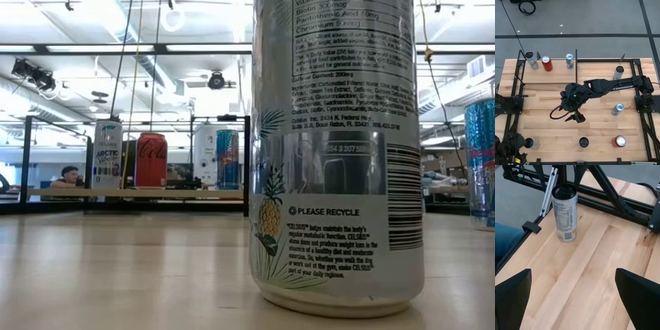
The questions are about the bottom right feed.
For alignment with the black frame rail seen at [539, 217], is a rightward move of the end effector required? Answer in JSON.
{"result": false}

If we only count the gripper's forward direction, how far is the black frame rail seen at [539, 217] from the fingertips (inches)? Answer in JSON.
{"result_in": 16.0}

